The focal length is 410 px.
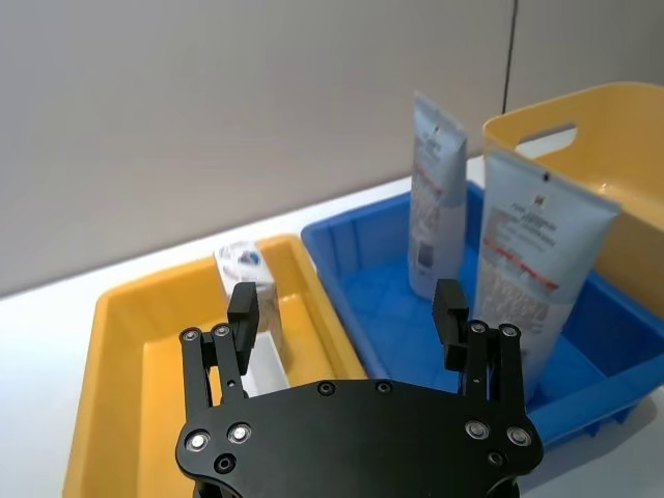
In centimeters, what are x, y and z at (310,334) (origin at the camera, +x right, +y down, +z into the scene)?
(-1.8, 7.7, 37.0)

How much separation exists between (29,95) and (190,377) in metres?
0.373

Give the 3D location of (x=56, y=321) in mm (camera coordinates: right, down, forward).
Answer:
(-286, 75, 421)

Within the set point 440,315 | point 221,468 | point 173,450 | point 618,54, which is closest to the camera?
point 221,468

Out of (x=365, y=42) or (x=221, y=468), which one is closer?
(x=221, y=468)

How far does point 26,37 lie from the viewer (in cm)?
34.6

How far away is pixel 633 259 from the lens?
0.880 ft

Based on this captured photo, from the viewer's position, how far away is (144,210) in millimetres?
467

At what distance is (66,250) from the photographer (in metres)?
0.459

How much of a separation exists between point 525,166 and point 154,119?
364 millimetres

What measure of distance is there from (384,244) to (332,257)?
0.181ft

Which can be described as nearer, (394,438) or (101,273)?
(394,438)

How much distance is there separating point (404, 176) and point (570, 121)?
0.203 metres

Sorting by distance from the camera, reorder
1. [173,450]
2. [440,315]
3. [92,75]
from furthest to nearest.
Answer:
[92,75], [173,450], [440,315]

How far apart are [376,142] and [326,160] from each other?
0.222 ft

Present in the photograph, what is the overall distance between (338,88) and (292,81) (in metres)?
0.055

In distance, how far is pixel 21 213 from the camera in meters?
0.423

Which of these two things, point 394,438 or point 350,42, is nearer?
point 394,438

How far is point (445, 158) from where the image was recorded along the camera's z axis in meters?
0.275

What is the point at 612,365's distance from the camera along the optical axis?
0.928ft

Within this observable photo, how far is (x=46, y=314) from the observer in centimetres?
42.9

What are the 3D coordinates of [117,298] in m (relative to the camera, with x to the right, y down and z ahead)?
(-0.180, 0.042, 0.342)

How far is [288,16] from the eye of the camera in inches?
15.85
